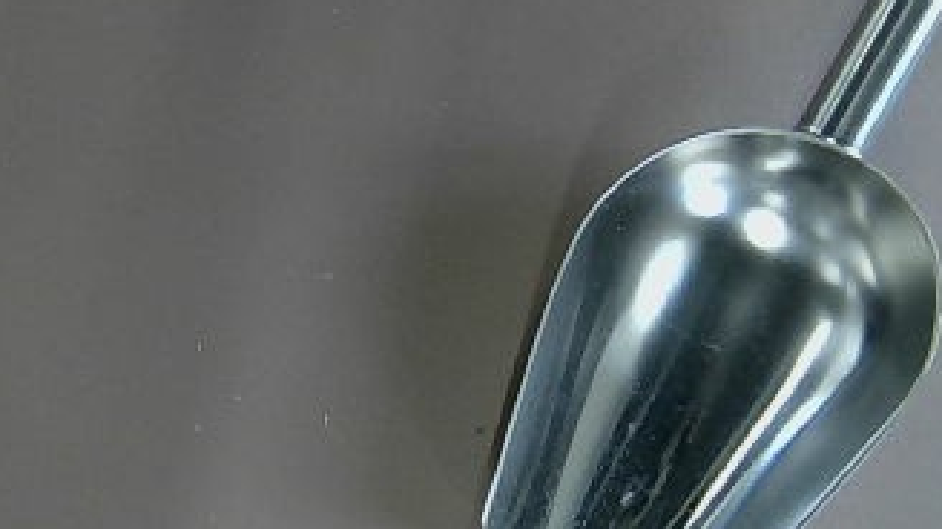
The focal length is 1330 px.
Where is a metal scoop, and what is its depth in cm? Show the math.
Position in the image: (736, 332)
Edges: (706, 136), (941, 306)
Size in the image = sqrt((941 - 706)**2 + (306 - 136)**2) = 290 px
Physical size ~ 7.4 cm
Depth = focal length * physical size / size in the image = 1330 * 7.4 / 290 = 33.9 cm
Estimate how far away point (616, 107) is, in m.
0.385
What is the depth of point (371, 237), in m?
0.390
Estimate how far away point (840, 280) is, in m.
0.349
